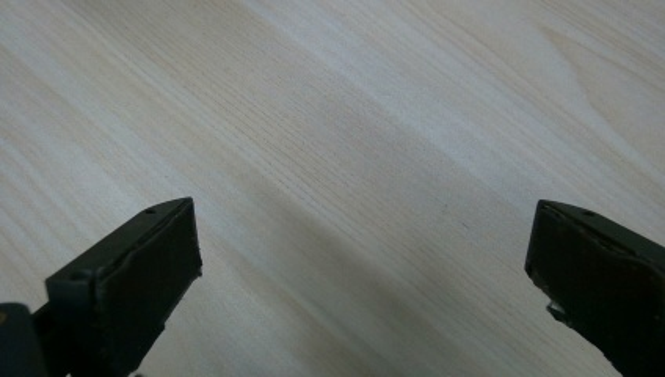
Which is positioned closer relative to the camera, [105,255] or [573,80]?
[105,255]

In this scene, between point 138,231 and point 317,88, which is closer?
point 138,231

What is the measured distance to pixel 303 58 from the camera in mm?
144

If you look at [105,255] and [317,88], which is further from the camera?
[317,88]

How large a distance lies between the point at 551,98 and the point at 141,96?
16.9cm

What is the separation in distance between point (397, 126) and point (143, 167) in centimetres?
10.5

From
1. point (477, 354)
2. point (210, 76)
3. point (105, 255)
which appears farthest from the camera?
point (210, 76)

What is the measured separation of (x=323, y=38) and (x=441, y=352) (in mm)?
132

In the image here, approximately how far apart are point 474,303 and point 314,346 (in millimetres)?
61

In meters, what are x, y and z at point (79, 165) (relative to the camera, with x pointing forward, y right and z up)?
(0.140, -0.104, 0.009)

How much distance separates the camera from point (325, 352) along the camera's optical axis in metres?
0.125

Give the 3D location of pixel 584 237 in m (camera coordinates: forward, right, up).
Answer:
(0.071, 0.053, -0.010)

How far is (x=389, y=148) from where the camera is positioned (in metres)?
0.136

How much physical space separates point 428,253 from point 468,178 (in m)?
0.033

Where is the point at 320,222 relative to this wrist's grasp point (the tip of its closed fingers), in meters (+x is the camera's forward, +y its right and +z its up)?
(0.020, -0.013, -0.007)

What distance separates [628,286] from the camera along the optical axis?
0.062 meters

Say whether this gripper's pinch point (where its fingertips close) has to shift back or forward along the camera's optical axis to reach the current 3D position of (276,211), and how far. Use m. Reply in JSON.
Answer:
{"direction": "forward", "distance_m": 0.021}

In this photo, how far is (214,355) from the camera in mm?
126

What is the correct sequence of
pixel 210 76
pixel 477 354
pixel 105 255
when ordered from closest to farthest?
pixel 105 255 → pixel 477 354 → pixel 210 76

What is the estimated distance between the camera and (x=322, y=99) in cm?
14.0

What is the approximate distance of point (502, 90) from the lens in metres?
0.138

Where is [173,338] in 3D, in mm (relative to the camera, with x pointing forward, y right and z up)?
(127, -60, -57)

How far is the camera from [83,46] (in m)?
0.149

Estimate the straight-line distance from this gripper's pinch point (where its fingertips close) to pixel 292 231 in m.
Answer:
0.033

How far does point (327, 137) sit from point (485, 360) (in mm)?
102

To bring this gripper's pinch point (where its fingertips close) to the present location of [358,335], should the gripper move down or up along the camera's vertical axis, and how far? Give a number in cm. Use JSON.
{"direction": "down", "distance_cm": 4.8}

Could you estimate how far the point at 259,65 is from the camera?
144 mm
